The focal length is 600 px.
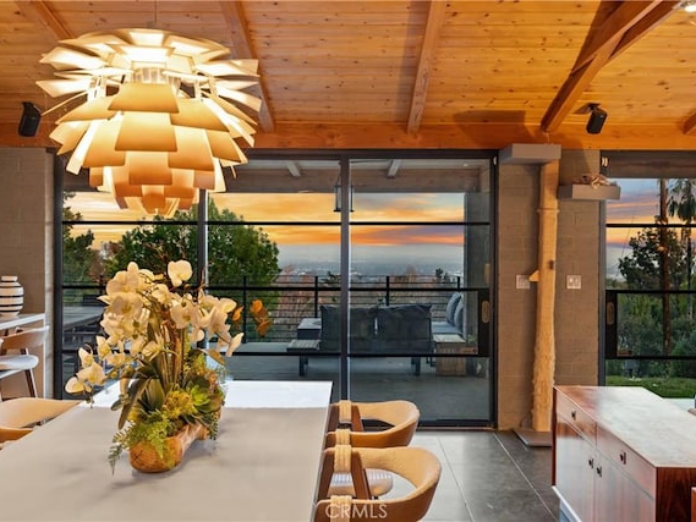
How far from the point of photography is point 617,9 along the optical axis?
3775 millimetres

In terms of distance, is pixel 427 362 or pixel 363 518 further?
pixel 427 362

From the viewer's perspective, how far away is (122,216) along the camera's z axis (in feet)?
18.5

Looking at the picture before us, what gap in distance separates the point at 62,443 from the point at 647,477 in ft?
7.31

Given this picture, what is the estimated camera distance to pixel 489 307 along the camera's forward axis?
5.43m

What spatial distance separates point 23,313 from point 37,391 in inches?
27.8

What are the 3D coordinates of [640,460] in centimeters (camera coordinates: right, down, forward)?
(119, 81, 244)

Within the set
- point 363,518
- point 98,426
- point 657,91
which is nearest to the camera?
point 363,518

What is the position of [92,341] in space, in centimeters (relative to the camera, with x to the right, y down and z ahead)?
(-240, 76, 569)

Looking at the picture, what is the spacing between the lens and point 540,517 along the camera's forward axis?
352cm

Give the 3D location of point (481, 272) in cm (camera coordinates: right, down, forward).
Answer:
(122, 10, 549)

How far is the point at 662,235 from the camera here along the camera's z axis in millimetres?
5472

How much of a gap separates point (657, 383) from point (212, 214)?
14.3 feet

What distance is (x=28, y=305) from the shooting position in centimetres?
538

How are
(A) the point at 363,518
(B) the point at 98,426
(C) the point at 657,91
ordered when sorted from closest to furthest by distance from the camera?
(A) the point at 363,518 → (B) the point at 98,426 → (C) the point at 657,91

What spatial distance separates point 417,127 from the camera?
5.11 m

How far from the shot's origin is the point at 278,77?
4.61m

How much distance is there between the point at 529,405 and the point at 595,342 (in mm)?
805

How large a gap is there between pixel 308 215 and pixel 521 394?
2488mm

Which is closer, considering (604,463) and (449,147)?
(604,463)

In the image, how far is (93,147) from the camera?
6.28ft

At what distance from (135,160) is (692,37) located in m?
3.97
